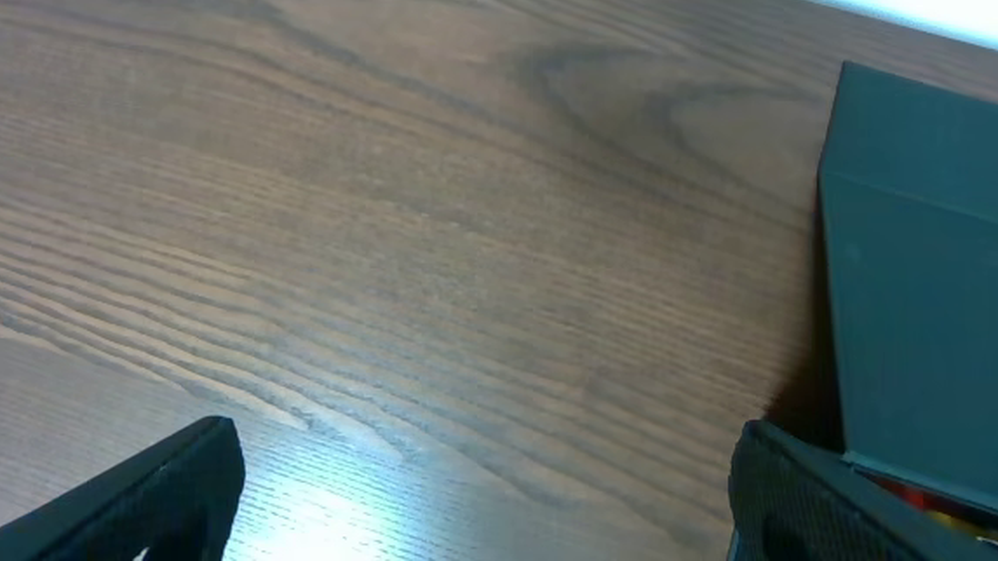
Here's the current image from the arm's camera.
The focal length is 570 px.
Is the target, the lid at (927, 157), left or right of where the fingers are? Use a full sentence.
Relative to the end effector, the lid falls on the right.

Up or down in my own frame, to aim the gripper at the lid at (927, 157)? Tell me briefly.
Move the gripper down.

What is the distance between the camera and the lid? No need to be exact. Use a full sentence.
Seen from the camera, the lid lies at a depth of 36 cm.

